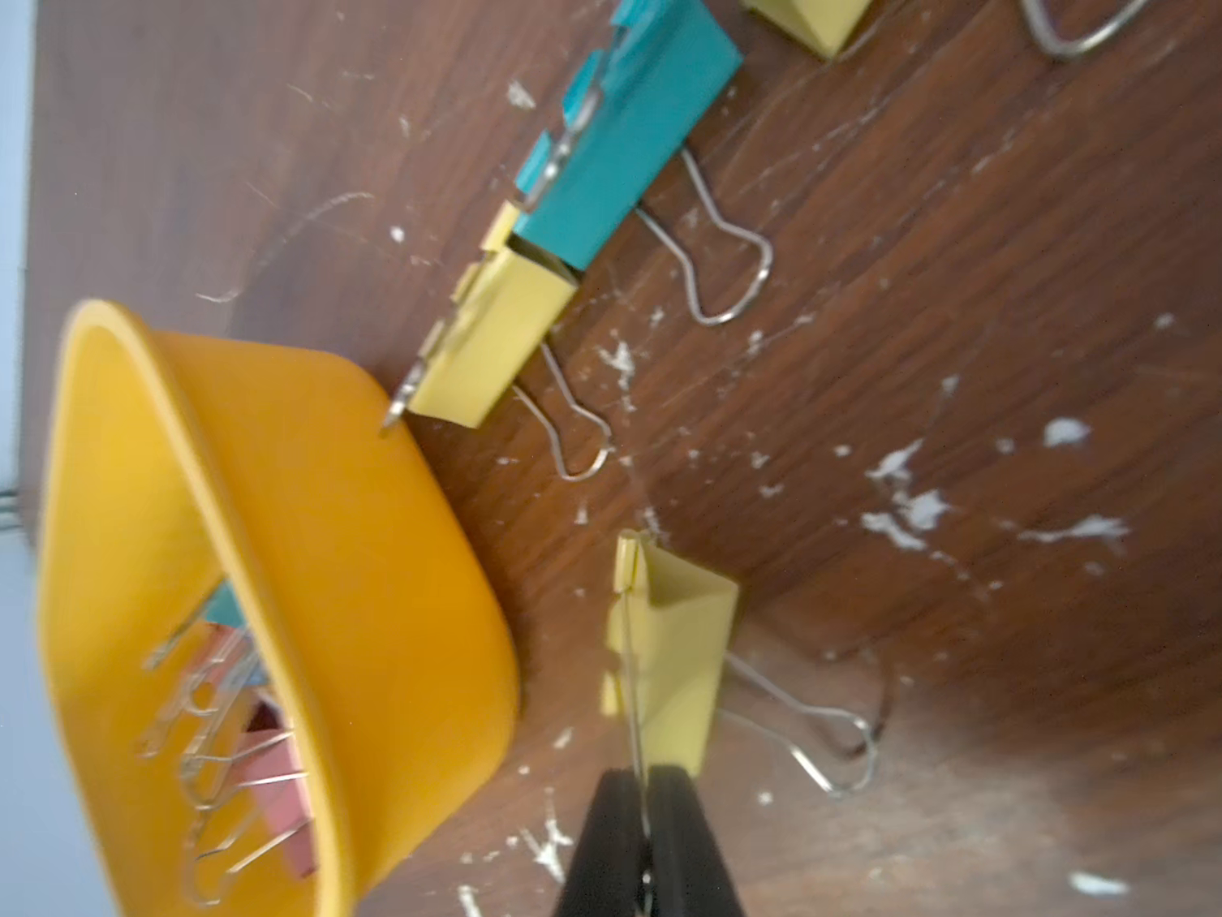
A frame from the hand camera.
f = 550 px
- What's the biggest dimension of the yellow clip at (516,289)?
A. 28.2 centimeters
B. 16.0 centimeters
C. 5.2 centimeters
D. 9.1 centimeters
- C.
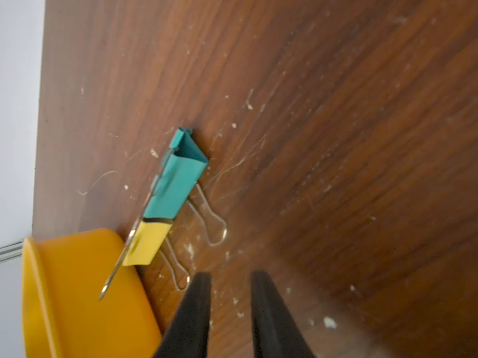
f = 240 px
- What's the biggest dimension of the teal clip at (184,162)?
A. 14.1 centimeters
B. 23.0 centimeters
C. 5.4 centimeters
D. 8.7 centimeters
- C.
